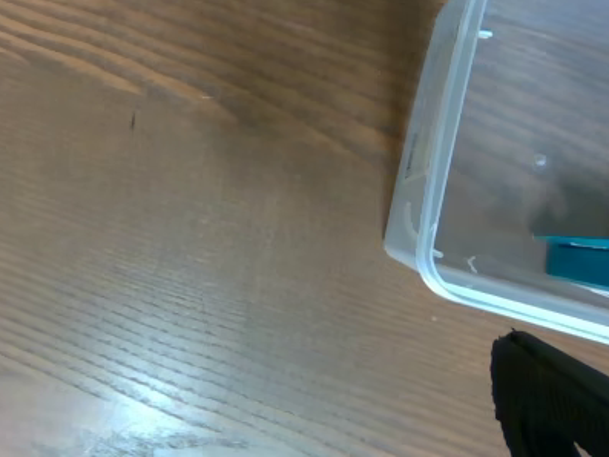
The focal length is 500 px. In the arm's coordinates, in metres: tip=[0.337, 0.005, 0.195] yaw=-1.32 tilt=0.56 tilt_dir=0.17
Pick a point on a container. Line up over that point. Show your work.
Container: pixel (574, 141)
Where the gripper would land: (236, 274)
Offset right in the image ≈ 0.211 m
Offset up in the image ≈ 0.084 m
Image right, in the arm's axes = (cos(yaw), sin(yaw)) = (cos(-1.32), sin(-1.32)) = (0.248, -0.969)
Image up, in the arm's axes = (-sin(yaw), cos(yaw)) = (0.969, 0.248)
Move = offset right * image right + offset up * image up = 0.211 * (0.248, -0.969) + 0.084 * (0.969, 0.248) = (0.134, -0.184) m
Target = tip + move = (0.337, 0.005) + (0.134, -0.184) = (0.471, -0.179) m
Distance to move = sqrt(0.134^2 + (-0.184)^2) = 0.228 m
Lined up already (within 0.02 m)? 0.228 >= 0.02, so no
